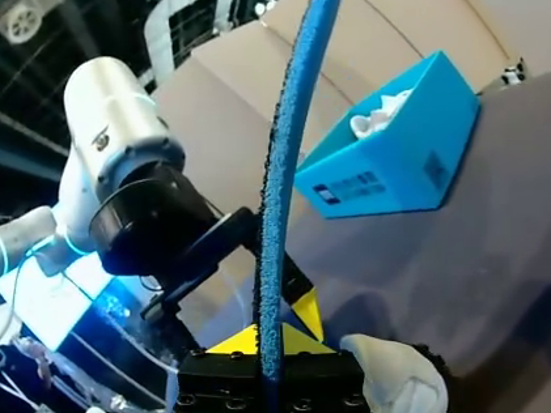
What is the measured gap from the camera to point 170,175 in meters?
0.20

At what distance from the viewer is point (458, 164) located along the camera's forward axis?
0.37 metres

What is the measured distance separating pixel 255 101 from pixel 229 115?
20.0 cm

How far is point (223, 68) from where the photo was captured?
5.654 ft

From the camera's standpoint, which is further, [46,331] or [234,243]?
[46,331]

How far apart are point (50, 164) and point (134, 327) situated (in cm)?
501.7

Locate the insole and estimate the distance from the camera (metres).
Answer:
[293, 124], 0.066 metres

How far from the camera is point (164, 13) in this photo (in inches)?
163.99

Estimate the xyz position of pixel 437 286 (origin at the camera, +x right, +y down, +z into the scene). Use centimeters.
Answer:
(17.7, 8.5, 25.3)

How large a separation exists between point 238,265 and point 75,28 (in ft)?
15.60

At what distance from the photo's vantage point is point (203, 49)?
169.0 centimetres

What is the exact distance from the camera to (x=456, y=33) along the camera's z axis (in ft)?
5.17

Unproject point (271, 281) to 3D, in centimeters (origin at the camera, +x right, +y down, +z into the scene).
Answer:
(-0.1, 2.0, 7.2)

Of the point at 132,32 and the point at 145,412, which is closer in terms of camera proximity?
the point at 145,412

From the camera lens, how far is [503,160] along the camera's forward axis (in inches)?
11.15

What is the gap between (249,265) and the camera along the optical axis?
1.89 metres

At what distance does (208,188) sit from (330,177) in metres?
1.42

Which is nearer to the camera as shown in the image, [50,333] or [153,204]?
[153,204]
